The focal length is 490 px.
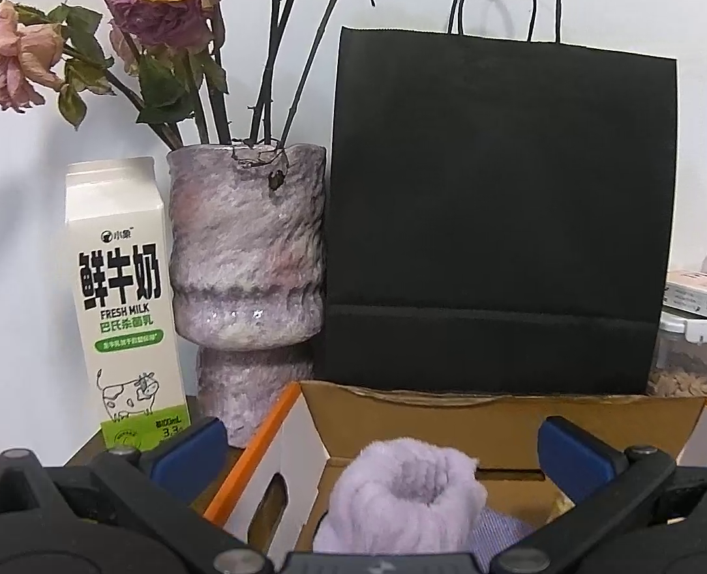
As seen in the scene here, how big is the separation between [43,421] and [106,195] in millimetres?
422

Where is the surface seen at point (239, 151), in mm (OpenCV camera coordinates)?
(-77, -91, 312)

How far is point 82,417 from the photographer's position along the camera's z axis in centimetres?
53.2

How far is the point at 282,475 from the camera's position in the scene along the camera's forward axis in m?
0.278

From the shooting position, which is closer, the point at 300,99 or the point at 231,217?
the point at 231,217

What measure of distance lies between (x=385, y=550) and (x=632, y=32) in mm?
484

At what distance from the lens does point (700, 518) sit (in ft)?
0.186

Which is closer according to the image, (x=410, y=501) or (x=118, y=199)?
(x=410, y=501)

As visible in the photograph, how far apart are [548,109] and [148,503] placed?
1.067 ft

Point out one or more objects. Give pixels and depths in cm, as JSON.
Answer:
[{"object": "milk carton", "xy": [124, 303], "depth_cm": 31.3}, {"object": "tall black paper bag", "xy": [499, 218], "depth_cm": 32.1}, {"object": "open cardboard box", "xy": [255, 457], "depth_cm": 25.3}, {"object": "fluffy lilac sock", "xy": [409, 492], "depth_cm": 18.6}]

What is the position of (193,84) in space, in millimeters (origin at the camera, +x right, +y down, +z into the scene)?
(-112, -141, 305)

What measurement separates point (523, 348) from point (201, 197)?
25.1 centimetres

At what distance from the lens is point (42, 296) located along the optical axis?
50.0 centimetres

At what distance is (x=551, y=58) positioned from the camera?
293mm

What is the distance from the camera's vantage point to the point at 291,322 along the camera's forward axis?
0.348 meters

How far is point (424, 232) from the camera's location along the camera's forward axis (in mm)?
330

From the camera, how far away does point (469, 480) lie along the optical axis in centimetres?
21.7

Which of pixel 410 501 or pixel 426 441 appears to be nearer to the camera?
pixel 410 501
